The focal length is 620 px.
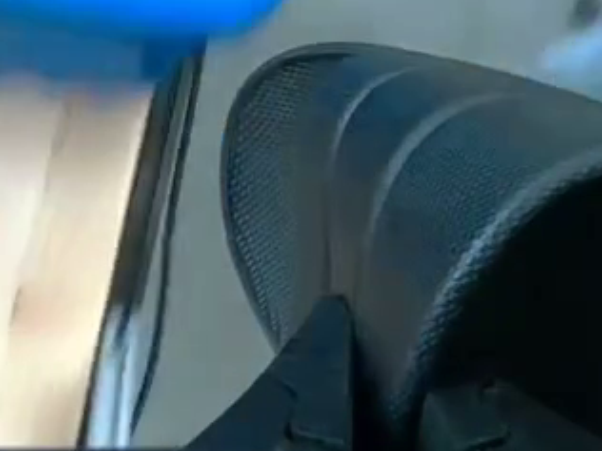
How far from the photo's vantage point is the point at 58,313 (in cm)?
37.8

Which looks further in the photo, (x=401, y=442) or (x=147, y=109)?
(x=147, y=109)

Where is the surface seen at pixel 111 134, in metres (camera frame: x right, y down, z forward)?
(-0.120, -0.058, 0.394)

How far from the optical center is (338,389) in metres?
0.07

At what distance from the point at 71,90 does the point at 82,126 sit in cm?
2.3

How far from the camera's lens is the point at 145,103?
40.0 cm

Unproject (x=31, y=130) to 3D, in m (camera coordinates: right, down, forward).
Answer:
(-0.164, -0.058, 0.379)

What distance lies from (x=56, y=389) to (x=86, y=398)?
0.74 inches

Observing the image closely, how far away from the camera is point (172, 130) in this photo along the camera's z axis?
0.41 m

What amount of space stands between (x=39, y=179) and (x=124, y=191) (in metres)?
0.05

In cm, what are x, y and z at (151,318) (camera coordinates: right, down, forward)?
(-9.6, 6.0, 40.0)

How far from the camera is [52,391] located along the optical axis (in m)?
0.37

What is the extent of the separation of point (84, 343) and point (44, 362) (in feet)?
0.08

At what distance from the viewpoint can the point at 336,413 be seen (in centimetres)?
6.5

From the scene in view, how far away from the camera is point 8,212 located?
0.37m

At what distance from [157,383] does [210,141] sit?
164 mm

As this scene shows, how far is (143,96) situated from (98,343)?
0.521 feet

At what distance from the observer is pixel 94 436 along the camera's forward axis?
0.38 meters

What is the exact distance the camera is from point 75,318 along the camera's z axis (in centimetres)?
38.1
